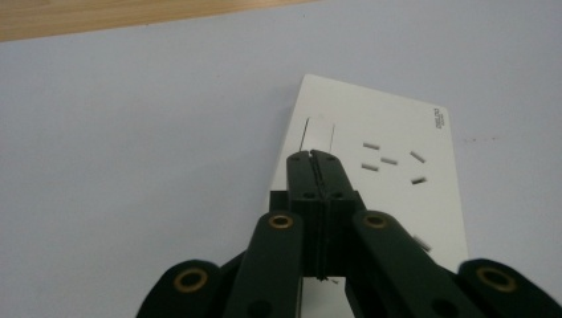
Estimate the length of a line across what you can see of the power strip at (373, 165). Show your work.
Real size ≈ 8.4 cm
Opposite edges: (285, 138), (458, 192)
Size in the image = √((458 − 285)² + (192 − 138)²) = 181 px
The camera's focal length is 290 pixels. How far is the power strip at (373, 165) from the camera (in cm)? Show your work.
Distance = focal length × real size / size in the image = 290 × 8.4 / 181 = 13.5 cm
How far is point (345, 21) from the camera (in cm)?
24.2
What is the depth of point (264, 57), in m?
0.205
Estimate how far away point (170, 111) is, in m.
0.169
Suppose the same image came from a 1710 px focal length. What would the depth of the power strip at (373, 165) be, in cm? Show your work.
Distance = focal length × real size / size in the image = 1710 × 8.4 / 181 = 79.4 cm
